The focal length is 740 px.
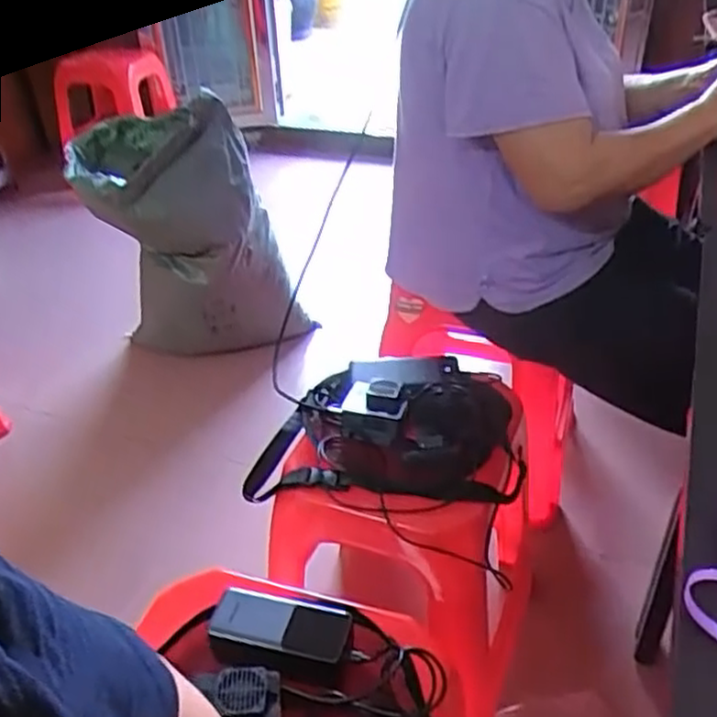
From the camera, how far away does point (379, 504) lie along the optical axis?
884 mm

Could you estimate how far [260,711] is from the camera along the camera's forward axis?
0.61 metres

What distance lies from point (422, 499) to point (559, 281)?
0.44m

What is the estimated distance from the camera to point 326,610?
70.9 cm

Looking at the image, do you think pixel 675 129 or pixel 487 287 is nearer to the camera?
pixel 675 129

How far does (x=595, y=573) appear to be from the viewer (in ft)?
4.41

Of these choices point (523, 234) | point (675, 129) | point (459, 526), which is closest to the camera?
point (459, 526)

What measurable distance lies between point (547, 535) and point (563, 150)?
0.80m

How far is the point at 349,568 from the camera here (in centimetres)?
138.7

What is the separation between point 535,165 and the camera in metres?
0.97

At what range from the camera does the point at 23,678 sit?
28.5 cm

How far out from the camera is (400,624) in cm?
76.8

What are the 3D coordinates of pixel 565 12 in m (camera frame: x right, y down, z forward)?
(0.281, -0.471, 1.001)

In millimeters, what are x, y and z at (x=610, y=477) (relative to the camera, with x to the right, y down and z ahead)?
(571, 269, 1668)

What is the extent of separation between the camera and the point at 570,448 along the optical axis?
1.72m

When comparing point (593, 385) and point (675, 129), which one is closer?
point (675, 129)

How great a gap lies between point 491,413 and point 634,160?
0.37m

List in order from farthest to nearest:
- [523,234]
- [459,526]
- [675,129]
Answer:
[523,234] > [675,129] > [459,526]

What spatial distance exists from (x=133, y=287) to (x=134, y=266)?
2.88 inches

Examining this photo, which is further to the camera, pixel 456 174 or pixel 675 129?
pixel 456 174

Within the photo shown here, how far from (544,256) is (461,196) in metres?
0.15

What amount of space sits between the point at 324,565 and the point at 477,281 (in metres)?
0.60

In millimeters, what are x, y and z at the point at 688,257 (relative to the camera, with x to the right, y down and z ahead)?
(526, -162, 1174)
